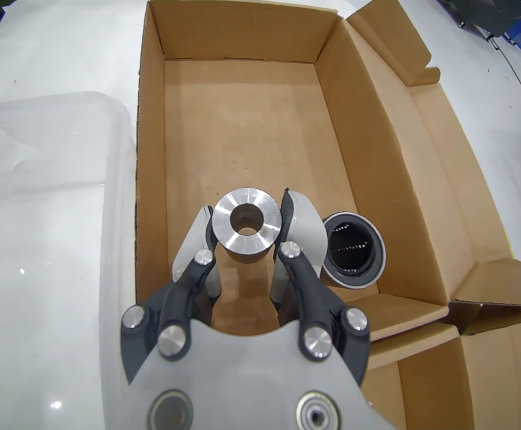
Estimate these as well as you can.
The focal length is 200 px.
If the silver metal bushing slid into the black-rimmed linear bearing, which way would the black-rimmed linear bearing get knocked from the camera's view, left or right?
Right.
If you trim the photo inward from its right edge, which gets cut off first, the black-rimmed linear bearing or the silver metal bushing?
The black-rimmed linear bearing.
